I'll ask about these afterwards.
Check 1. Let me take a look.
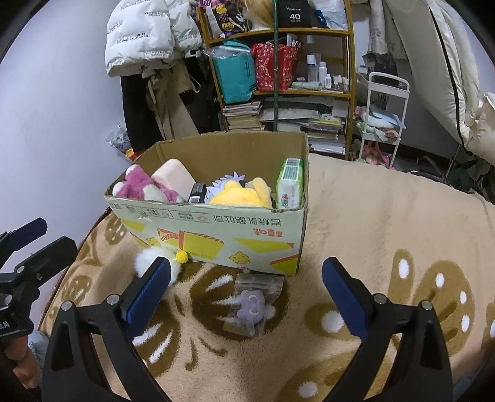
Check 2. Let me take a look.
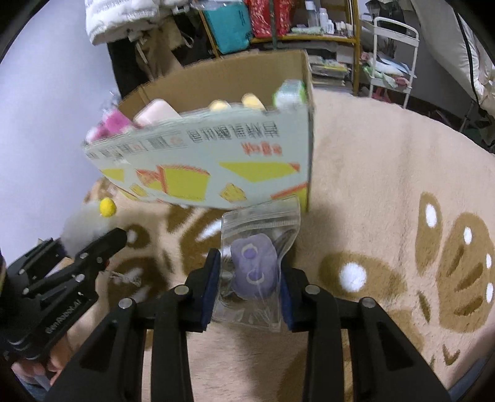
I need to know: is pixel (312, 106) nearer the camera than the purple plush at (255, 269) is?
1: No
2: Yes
2
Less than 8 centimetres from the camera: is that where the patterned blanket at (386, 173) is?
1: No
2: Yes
1
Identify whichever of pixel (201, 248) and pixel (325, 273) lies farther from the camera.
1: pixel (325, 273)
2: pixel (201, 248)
2
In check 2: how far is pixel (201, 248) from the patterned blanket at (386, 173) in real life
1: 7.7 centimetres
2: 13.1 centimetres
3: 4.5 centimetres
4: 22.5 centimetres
4
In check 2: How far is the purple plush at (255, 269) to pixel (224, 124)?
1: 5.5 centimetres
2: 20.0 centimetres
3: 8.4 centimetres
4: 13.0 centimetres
3
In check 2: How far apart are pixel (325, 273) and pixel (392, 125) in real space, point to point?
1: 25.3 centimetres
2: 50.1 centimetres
1
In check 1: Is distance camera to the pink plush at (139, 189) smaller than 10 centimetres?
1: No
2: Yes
1
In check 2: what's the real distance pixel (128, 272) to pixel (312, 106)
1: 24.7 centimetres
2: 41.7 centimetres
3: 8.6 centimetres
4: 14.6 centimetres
1
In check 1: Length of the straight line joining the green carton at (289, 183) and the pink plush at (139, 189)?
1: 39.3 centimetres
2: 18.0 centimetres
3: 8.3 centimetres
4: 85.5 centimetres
2
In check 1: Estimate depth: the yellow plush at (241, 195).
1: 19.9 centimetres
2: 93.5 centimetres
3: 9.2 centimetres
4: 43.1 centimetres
1
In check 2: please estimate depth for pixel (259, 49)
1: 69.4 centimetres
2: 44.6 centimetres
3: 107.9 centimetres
1
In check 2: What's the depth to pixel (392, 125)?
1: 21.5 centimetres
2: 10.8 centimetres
1
